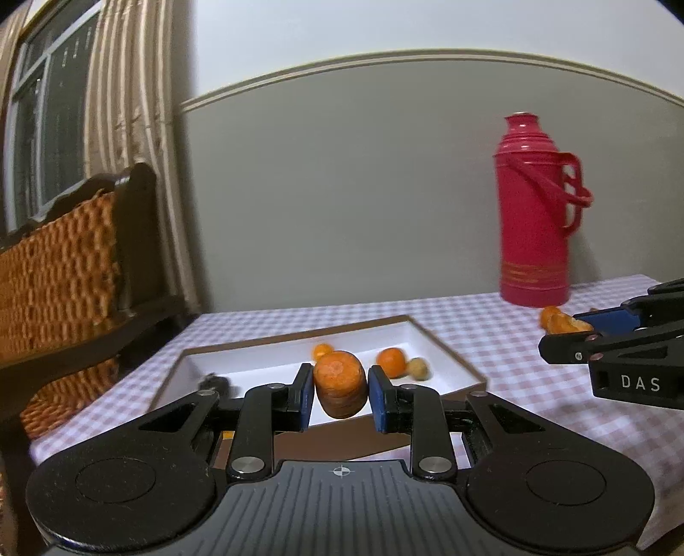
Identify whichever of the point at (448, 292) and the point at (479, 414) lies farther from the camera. I think the point at (448, 292).
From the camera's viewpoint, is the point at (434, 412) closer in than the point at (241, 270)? Yep
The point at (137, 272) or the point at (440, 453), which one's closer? Should be the point at (440, 453).
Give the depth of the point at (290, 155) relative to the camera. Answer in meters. Looks like 0.669 metres.
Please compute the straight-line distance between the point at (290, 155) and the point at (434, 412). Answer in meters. Somewhere around 0.694 metres.
